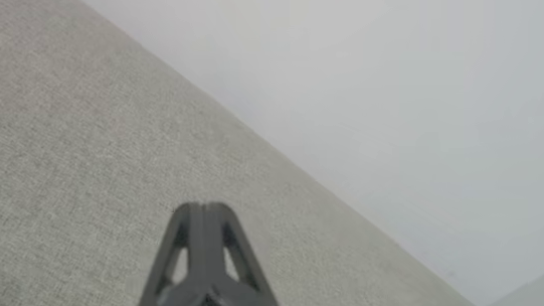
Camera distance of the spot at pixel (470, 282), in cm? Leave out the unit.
89.3

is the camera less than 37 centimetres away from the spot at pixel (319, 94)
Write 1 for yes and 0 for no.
0

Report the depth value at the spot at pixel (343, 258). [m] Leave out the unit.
0.404

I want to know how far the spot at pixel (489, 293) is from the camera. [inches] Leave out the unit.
35.8

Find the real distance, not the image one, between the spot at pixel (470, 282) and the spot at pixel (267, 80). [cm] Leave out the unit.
51.5

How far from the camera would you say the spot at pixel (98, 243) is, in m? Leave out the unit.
0.238

